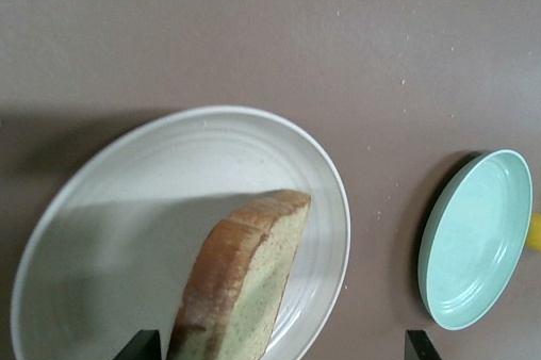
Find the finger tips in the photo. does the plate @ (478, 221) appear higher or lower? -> higher
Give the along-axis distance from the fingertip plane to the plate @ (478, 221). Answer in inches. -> 12in
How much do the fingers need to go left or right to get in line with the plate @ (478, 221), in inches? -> 8in to the right
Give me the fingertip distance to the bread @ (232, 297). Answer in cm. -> 3cm
